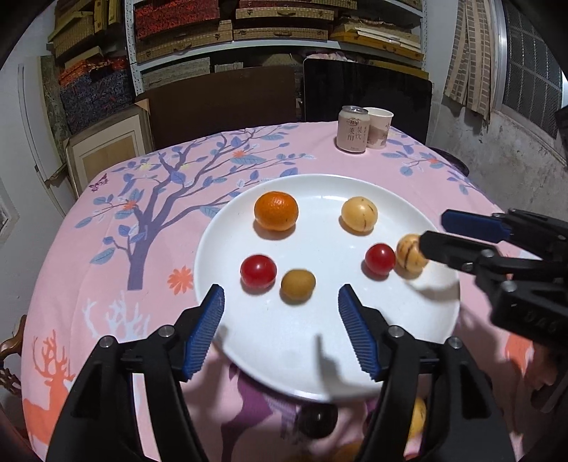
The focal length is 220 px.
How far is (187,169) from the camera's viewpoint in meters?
0.380

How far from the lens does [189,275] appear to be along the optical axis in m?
0.212

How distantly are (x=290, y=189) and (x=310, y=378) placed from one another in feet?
0.710

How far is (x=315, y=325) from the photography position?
0.558 feet

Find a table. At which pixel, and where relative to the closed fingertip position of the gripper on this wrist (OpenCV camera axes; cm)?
(106,248), offset (-25.0, -1.3, 10.8)

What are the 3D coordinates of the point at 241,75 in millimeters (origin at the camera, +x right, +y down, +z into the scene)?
(-214, -856, 937)

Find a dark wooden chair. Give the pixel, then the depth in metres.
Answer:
(220, 103), 1.007 metres

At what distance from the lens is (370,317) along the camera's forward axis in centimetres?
8.4

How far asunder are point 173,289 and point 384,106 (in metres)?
1.475

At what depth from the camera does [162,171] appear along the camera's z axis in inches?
15.20

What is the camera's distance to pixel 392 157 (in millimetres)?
401

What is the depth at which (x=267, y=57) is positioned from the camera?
958mm

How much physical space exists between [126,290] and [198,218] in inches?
5.21

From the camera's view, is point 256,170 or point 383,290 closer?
point 383,290

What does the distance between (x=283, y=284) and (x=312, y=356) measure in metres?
0.065

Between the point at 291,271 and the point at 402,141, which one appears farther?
the point at 402,141

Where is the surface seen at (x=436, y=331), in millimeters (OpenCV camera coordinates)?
(130, 81, 135)

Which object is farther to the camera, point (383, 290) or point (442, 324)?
point (383, 290)

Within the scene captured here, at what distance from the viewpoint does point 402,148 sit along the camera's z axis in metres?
0.431
